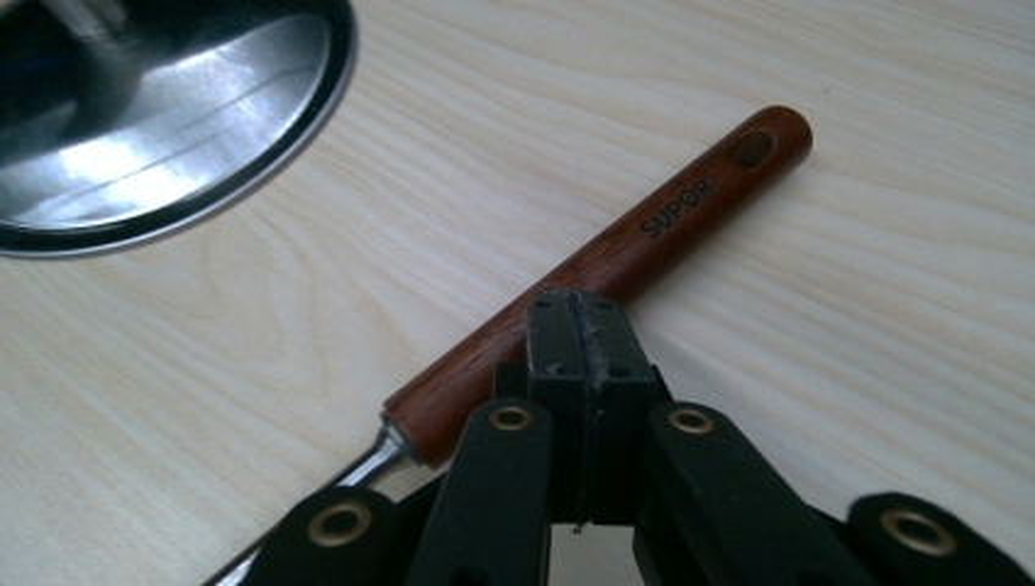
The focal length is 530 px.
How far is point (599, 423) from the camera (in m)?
0.072
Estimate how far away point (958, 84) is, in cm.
15.7
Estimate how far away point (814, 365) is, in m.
0.122
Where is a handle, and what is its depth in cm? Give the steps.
Pixel: (623, 260)
Endpoints: (580, 251), (622, 301)
Span in pixels = sqrt((622 - 580)^2 + (301 - 251)^2) = 65 px
True span: about 1.4 cm
Distance = focal length * true span / span in pixels = 530 * 1.4 / 65 = 11.4 cm
